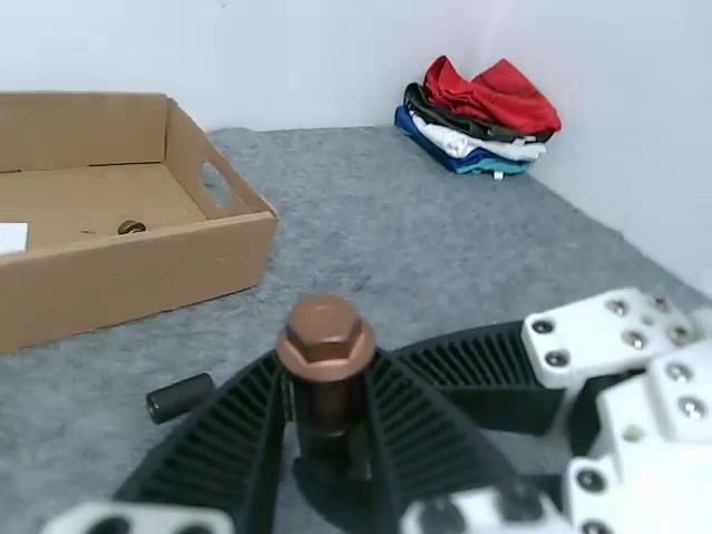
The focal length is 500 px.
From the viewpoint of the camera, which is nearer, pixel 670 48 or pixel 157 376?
pixel 157 376

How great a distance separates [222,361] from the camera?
0.321 m

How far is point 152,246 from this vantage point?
11.46 inches

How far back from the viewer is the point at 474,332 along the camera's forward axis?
0.485 feet

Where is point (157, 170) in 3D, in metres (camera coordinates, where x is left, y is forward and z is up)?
(0.181, 0.459, 0.088)

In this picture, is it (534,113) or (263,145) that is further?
(534,113)

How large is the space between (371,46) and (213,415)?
61.8 cm

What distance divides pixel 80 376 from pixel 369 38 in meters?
0.512

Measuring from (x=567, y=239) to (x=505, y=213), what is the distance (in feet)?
0.262

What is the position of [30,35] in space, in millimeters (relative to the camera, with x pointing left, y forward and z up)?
(263, 405, 188)

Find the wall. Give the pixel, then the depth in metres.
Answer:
(335, 46), 0.598 metres

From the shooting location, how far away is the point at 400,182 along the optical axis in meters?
0.597

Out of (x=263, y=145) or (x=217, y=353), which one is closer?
(x=217, y=353)

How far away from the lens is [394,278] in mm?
443

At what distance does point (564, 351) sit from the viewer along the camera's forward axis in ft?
0.441

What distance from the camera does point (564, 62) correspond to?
2.234 ft

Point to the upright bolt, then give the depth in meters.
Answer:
[324, 336], 0.103 meters

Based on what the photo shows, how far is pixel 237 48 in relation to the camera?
0.522 metres

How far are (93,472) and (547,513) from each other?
0.799ft
